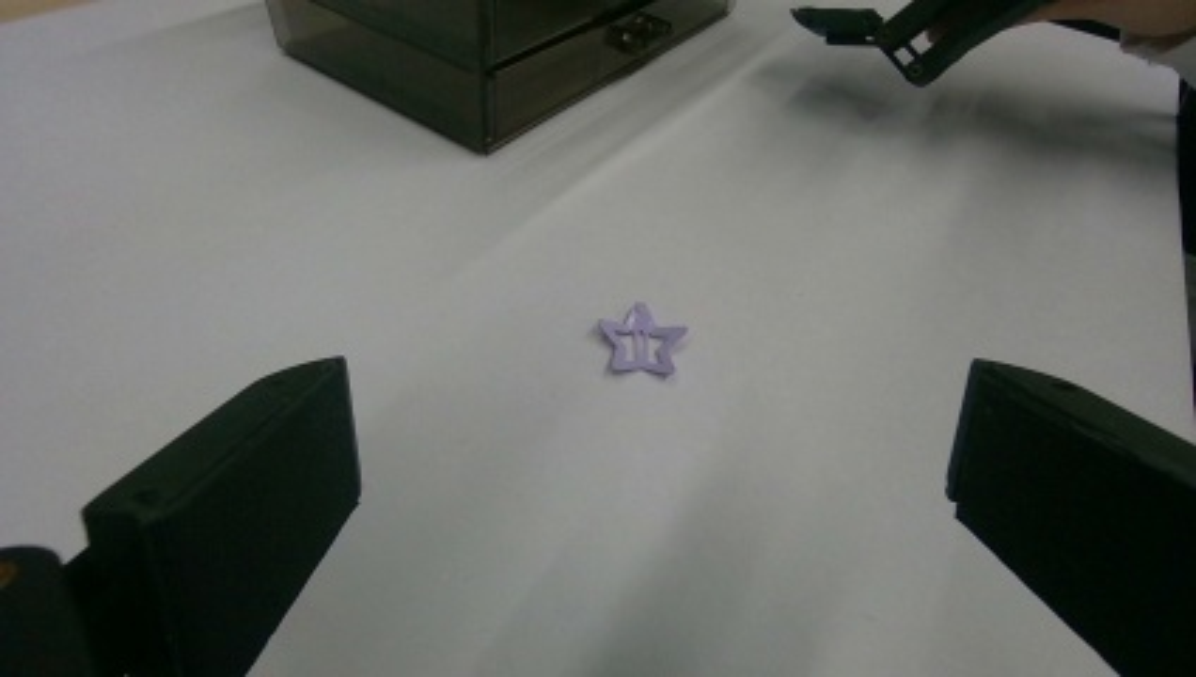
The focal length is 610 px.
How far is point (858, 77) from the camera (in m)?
0.348
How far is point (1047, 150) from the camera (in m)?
0.318
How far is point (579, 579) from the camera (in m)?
0.147
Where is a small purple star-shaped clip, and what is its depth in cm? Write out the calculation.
Pixel: (650, 359)
Edge pixels: (604, 335), (677, 340)
Apparent size = sqrt((677 - 604)^2 + (340 - 335)^2) = 73 px
Actual size ≈ 2.4 cm
Distance = focal length * actual size / apparent size = 610 * 2.4 / 73 = 20.1 cm
